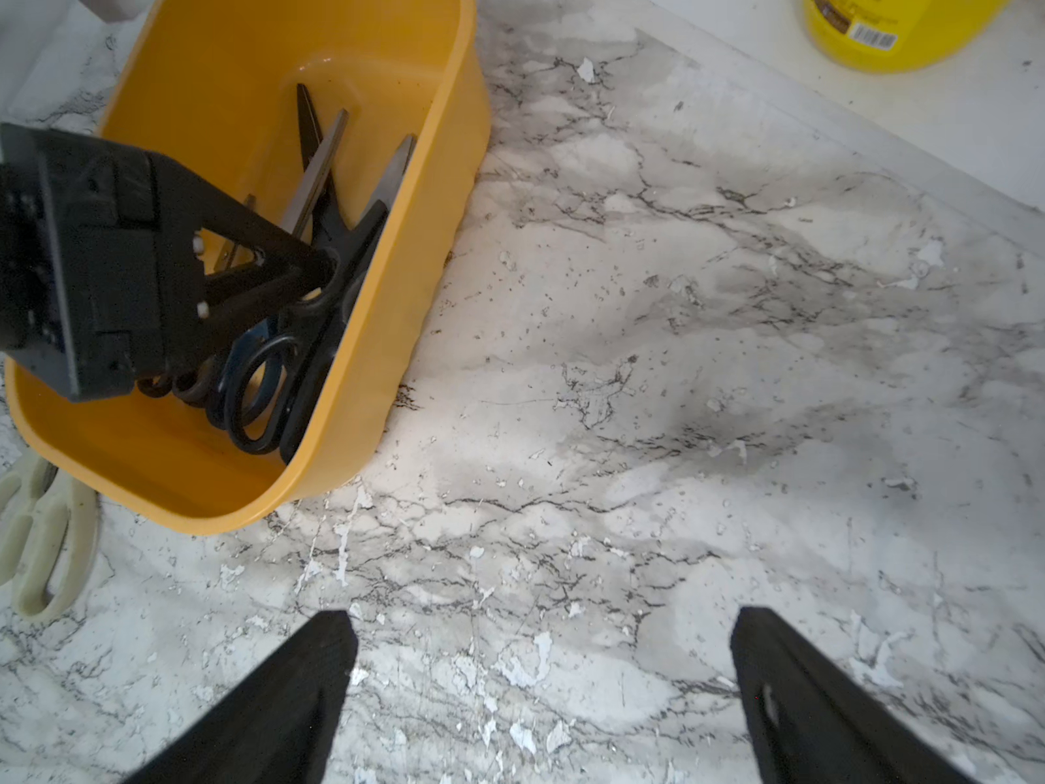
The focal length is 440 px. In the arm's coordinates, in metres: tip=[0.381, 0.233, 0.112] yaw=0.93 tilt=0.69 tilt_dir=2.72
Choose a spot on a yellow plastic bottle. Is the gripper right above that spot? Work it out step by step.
Yellow plastic bottle: at (882, 36)
Where the gripper would land: (573, 563)
Error right in the image ≈ 0.122 m
Error up in the image ≈ 0.187 m
Image right, in the arm's axes = (cos(yaw), sin(yaw)) = (cos(0.93), sin(0.93)) = (0.598, 0.802)
Image up, in the arm's axes = (-sin(yaw), cos(yaw)) = (-0.802, 0.598)
Move = error right * image right + error up * image up = 0.122 * (0.598, 0.802) + 0.187 * (-0.802, 0.598) = (-0.077, 0.210) m
Goal = tip + move = (0.381, 0.233) + (-0.077, 0.210) = (0.304, 0.443) m
Distance to move = sqrt((-0.077)^2 + 0.210^2) = 0.224 m
Lined up (within 0.02 m)? 0.224 >= 0.02, so no
